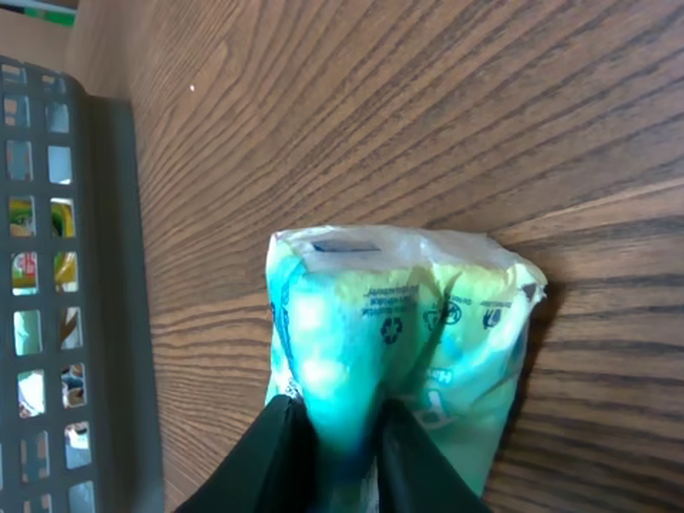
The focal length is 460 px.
Operator: Which of pixel [644, 465] and pixel [173, 341] is the camera farther from?
Robot: Pixel [173, 341].
Operator: Tell me if pixel [602, 458] is beyond 20 centimetres from the camera. Answer yes or no.
Robot: No.
Operator: Estimate the camera's range to pixel [364, 166]. No need to be exact. Spell it out.
Robot: Fourteen centimetres.
